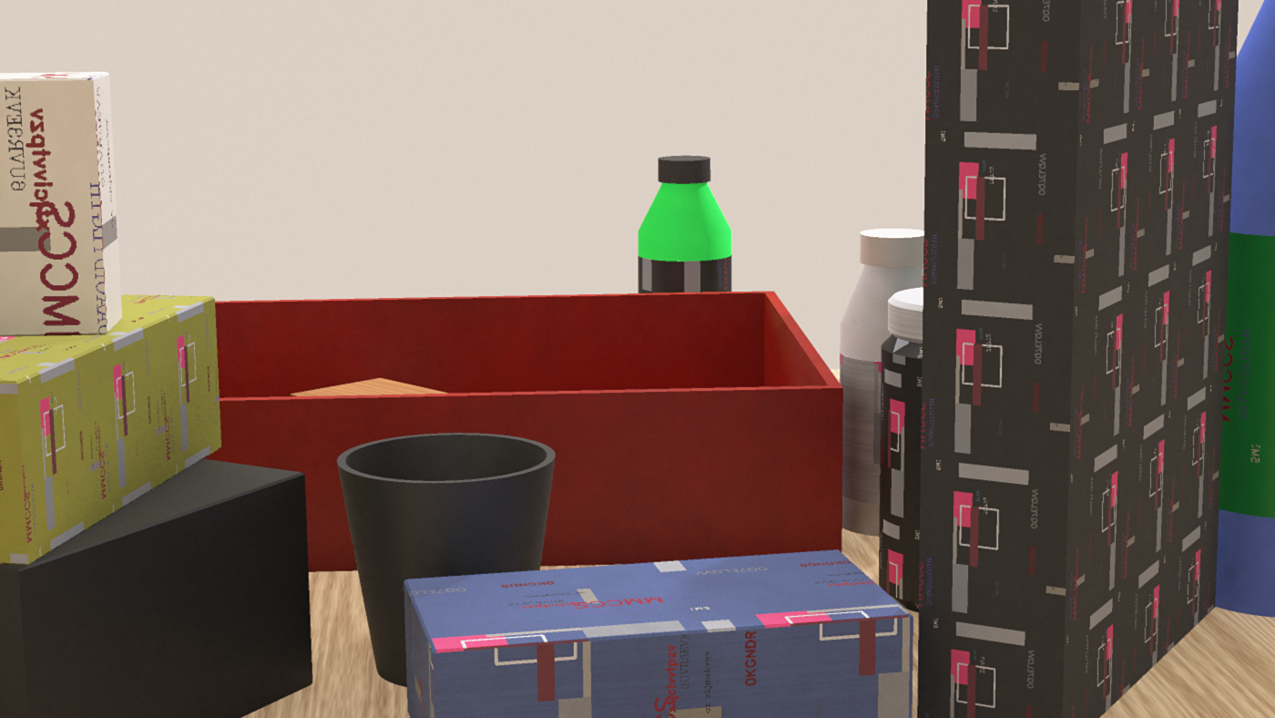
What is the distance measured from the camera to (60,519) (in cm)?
71.9

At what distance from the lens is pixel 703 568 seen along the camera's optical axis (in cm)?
79.9

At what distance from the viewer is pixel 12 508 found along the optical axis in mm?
695

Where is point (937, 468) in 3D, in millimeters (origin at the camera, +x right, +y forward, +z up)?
(99, 756, -36)

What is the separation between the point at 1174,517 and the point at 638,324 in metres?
0.430

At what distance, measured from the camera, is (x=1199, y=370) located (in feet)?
2.821

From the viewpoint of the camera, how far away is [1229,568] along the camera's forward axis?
0.904m

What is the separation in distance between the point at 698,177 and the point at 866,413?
317 mm

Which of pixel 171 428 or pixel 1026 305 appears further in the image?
pixel 171 428

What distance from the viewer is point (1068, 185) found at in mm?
717

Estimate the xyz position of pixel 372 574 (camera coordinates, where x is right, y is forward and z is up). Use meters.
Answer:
(-0.095, 0.820, -0.077)

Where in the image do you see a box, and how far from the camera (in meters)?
(660, 641), 0.727 meters

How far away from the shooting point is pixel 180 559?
760mm

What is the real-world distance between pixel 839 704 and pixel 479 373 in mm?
510

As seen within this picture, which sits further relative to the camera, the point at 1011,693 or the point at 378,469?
the point at 378,469

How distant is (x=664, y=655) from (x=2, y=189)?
0.867 ft

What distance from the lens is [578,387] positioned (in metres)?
1.225

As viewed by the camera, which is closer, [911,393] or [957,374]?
[957,374]
